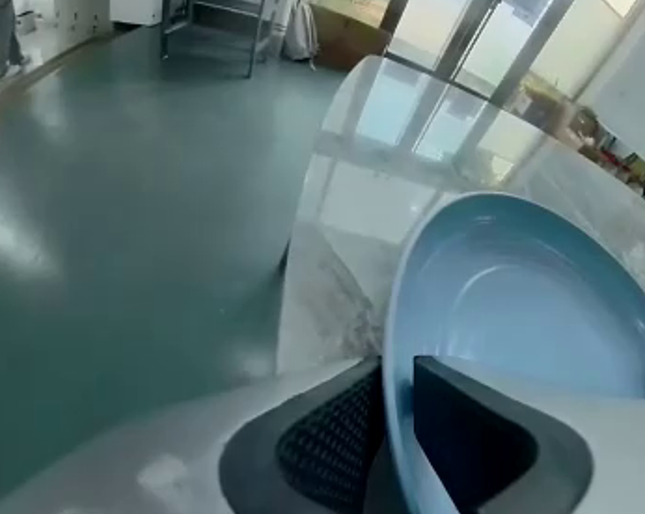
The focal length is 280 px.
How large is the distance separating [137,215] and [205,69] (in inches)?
47.75

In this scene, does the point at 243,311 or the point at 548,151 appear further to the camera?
the point at 243,311

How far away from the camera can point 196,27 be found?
1.615 meters

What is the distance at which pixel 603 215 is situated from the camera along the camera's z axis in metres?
0.292

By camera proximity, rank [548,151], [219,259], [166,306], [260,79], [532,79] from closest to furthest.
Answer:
[548,151]
[166,306]
[219,259]
[260,79]
[532,79]

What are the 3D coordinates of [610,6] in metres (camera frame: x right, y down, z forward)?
(2.843, -2.644, 1.231)

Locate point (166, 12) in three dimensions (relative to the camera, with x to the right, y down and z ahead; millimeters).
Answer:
(-1058, -1426, 1334)

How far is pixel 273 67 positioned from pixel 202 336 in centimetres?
186.1

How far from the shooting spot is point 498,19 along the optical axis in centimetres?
182.1

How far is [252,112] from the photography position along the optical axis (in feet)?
4.666

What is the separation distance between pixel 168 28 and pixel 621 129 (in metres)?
4.727

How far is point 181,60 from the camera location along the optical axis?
1601mm

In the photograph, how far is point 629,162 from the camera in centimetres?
191.1

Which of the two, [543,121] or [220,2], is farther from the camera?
[543,121]

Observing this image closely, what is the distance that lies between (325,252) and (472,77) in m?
3.347

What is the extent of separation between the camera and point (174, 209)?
99.0cm

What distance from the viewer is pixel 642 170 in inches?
74.48
